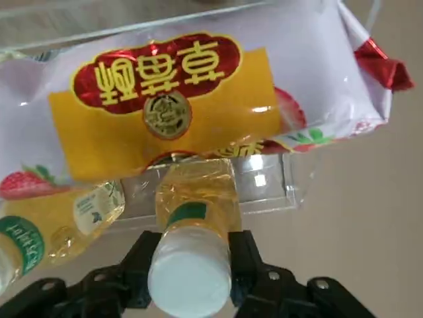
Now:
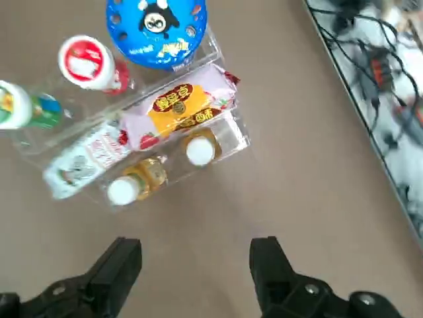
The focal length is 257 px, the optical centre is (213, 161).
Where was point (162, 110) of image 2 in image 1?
[107, 103]
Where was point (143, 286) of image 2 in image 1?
out of view
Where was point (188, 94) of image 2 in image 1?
[217, 77]
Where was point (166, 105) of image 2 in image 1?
[126, 89]
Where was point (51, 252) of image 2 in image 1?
out of view
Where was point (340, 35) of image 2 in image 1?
out of view
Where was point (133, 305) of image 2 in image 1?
out of view
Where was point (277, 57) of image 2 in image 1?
[404, 59]
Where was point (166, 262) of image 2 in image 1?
out of view
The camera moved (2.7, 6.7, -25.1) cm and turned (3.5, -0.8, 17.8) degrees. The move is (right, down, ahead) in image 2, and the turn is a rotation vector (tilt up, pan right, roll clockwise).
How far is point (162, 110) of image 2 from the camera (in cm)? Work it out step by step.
Match in image 1: (107, 103)
Lens distortion: small
Without the rotation = (107, 103) rotated by (-3.5, 0.8, -17.8) degrees = (102, 153)
Parallax in x = 102 - 162 = -60 px
Pixels from centre = 102 - 213 = -111 px
Depth = (focal length · move right - pixels from centre · move ahead) / parallax = (257 · 2.7 - (-111) · (-25.1)) / (-60) = (693.9 - 2786.1) / (-60) = -2092.2 / (-60) = 34.9 cm
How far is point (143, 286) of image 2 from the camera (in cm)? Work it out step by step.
Match in image 1: out of view, so can't triangulate
Depth ≈ 56.2 cm
